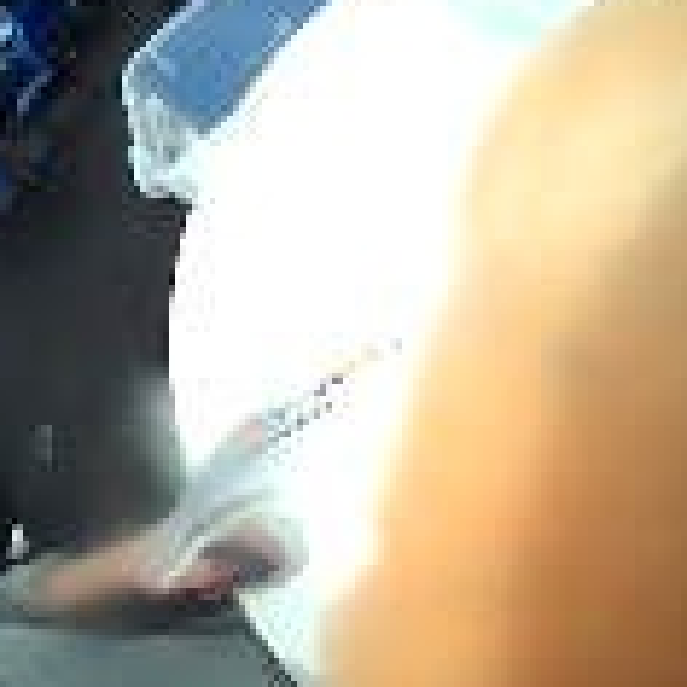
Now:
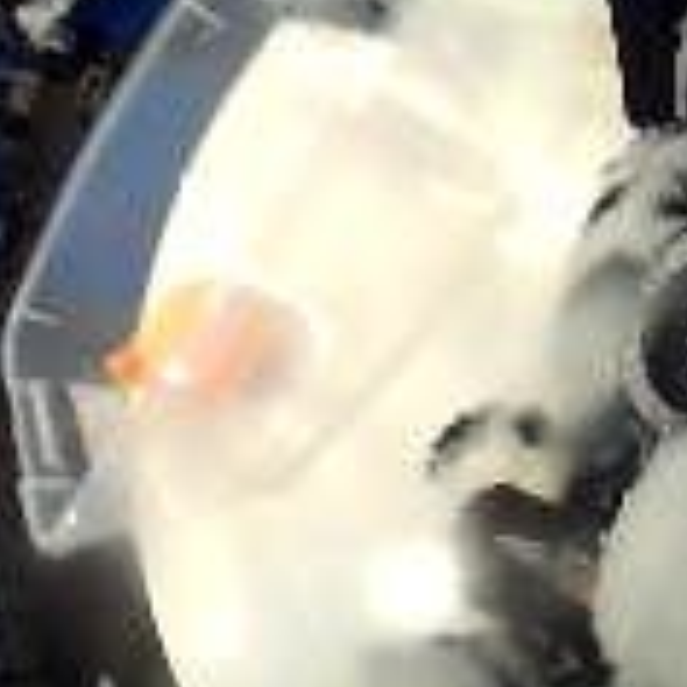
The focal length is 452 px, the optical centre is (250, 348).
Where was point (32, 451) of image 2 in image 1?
[145, 137]
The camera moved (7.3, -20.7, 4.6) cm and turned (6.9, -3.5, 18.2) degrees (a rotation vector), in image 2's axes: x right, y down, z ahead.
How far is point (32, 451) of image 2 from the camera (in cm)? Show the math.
Match in image 1: (145, 137)
Lens distortion: too large to triangulate
Estimated depth ~ 37.4 cm
